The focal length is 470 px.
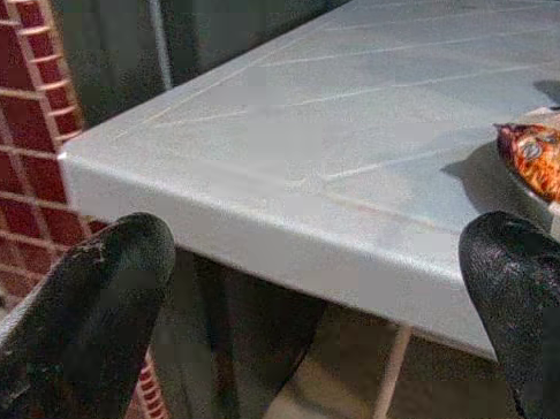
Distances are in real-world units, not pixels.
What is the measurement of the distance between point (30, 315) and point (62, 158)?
0.263m

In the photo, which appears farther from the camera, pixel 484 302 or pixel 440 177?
pixel 440 177

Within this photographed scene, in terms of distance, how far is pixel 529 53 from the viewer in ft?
1.635

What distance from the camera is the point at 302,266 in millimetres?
249

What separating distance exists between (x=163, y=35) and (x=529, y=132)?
1.005 feet

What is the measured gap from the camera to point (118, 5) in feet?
1.167

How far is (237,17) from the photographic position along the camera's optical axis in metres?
0.489

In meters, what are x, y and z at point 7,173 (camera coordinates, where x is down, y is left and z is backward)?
(-0.030, 0.225, -0.391)

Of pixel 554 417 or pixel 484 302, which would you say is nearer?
pixel 554 417

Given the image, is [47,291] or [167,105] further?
[167,105]

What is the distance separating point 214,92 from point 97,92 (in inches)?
3.57

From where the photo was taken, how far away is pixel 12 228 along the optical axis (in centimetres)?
43.5

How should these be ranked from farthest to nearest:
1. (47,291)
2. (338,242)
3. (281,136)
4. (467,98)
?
(467,98), (281,136), (338,242), (47,291)

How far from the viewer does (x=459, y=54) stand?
1.606ft

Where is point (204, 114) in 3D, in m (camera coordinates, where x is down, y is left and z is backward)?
(-0.071, 0.057, -0.354)

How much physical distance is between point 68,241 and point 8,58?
0.162 m

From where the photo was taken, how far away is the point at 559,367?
0.221 feet

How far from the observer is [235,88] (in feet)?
1.314

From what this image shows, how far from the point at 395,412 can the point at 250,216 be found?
804mm

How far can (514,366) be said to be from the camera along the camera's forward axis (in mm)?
80

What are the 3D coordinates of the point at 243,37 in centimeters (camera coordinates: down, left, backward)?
(-18.5, 3.9, -50.8)

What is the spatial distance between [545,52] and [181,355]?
549 mm

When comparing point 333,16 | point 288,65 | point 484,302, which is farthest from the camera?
point 333,16
